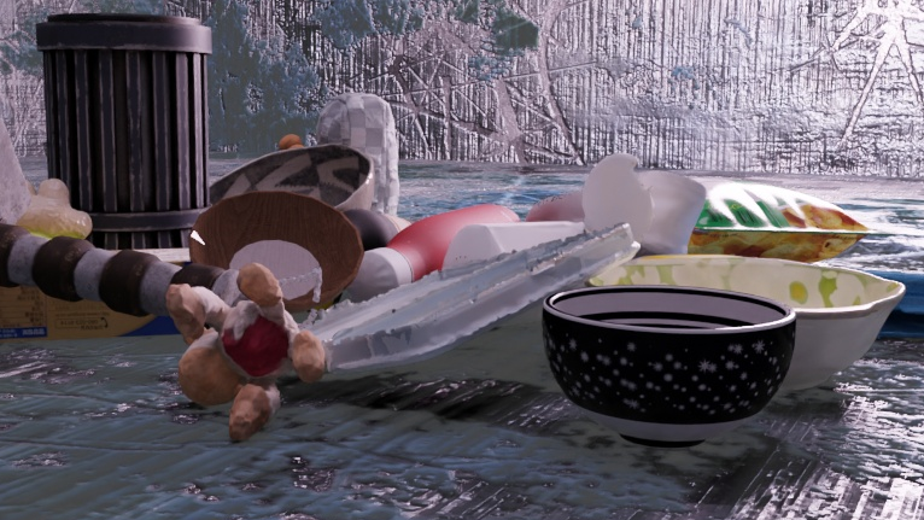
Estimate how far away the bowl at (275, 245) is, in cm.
75.0
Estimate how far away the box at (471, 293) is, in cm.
66.6
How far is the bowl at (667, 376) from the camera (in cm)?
54.1
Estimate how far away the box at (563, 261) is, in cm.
79.6
